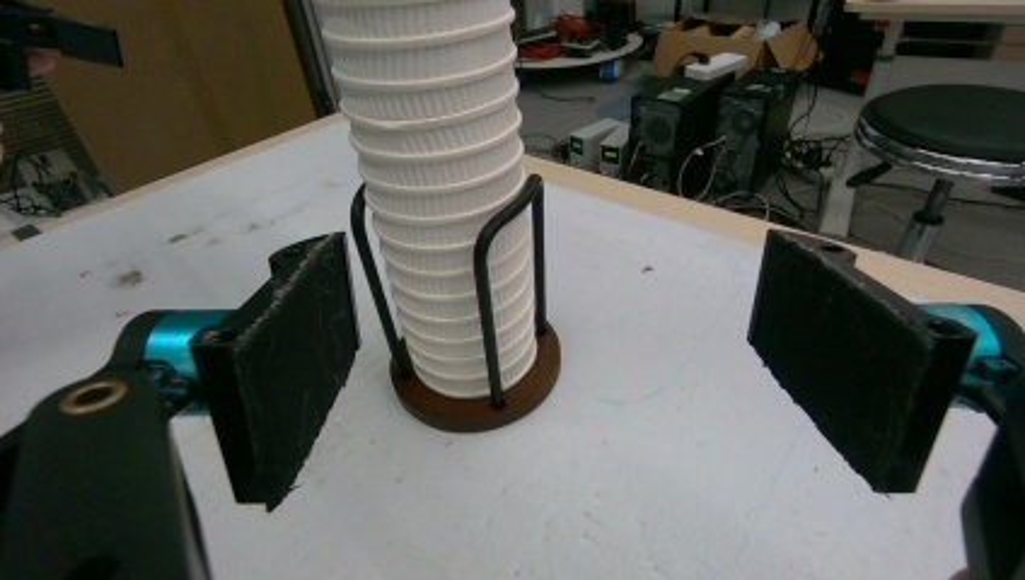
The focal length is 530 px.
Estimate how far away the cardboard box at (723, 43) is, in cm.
238.0
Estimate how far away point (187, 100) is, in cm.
169.5
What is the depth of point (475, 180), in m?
0.223
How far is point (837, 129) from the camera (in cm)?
219.4
